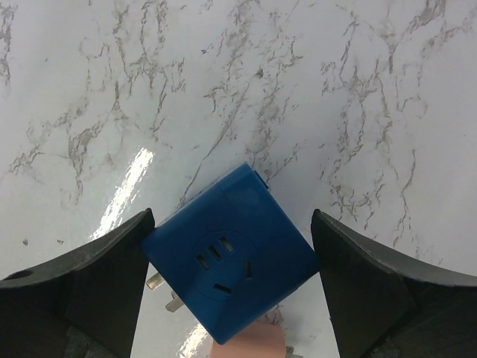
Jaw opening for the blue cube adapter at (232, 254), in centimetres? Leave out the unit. 5.9
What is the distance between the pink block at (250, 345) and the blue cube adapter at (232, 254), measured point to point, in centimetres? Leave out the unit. 8.2
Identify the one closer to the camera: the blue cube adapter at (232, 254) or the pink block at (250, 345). blue cube adapter
